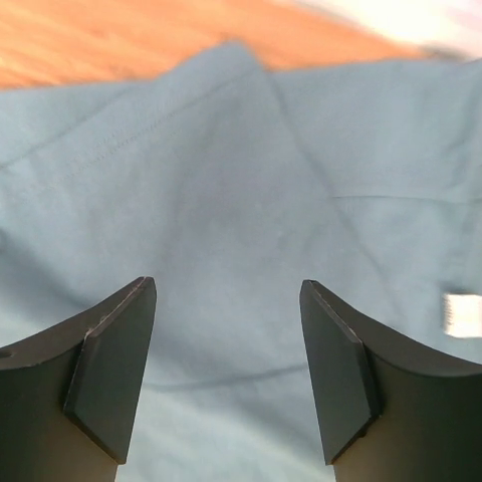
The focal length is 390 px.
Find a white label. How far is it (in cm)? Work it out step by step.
Position in the image: (464, 308)
Edges: (465, 294), (465, 337)
Span in the image = 337 - 294 = 43 px
True span ≈ 2.8 cm
Depth = focal length * true span / span in the image = 390 * 2.8 / 43 = 25.4 cm
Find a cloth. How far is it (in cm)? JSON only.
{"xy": [225, 180], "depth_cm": 23.5}
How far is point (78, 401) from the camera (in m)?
0.078
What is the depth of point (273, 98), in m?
0.234
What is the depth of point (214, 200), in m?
0.235
